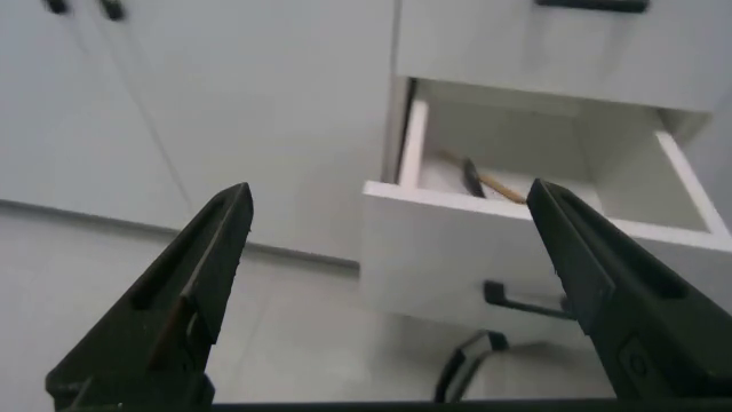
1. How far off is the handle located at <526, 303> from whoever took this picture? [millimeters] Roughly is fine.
413 mm
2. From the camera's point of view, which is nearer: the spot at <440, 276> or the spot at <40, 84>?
the spot at <440, 276>
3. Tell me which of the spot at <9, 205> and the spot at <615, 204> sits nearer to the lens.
the spot at <615, 204>
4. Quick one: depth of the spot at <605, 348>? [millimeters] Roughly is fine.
90 mm
